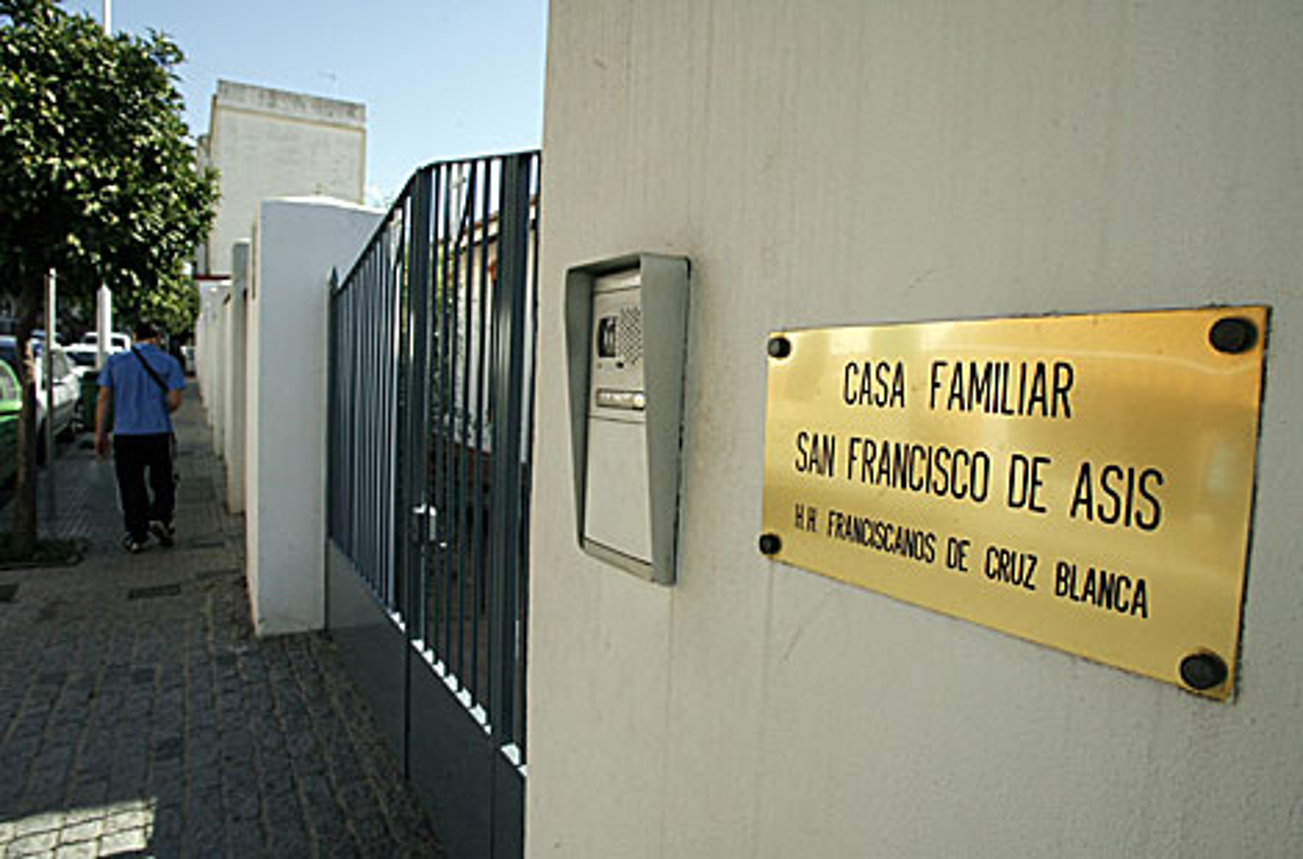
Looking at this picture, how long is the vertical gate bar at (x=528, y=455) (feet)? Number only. 6
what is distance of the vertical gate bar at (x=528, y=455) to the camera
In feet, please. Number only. 11
